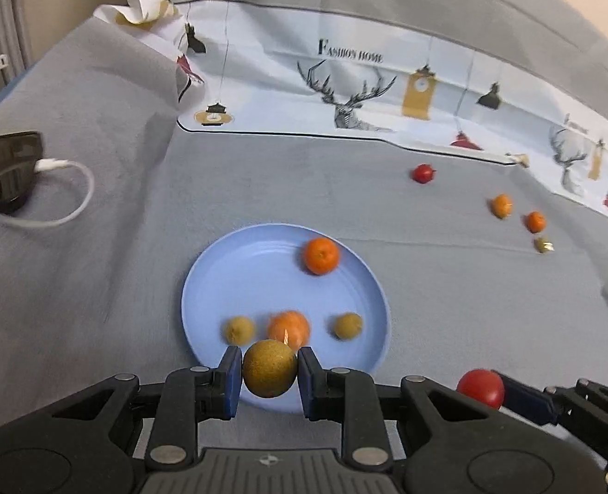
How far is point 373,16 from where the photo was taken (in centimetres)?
50.3

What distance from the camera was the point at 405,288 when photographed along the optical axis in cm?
38.6

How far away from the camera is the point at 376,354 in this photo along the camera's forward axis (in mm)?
304

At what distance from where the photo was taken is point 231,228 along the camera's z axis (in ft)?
1.259

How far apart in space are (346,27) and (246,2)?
0.177 metres

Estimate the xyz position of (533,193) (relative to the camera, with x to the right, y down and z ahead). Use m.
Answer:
(0.462, -0.115, 0.572)

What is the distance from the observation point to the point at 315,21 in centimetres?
50.0

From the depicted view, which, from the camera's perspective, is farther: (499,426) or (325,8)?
(325,8)

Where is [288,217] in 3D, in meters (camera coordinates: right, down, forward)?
(-0.018, -0.036, 0.417)

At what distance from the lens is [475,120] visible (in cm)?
64.7

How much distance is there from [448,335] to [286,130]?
385 millimetres

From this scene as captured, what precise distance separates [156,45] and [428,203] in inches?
17.85

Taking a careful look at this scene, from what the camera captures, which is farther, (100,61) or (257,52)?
(257,52)

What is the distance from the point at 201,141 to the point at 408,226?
0.317m

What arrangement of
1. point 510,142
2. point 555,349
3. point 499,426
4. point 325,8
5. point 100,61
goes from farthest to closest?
point 510,142, point 325,8, point 555,349, point 100,61, point 499,426

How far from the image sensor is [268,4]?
0.470 meters

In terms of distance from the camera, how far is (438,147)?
0.577 metres
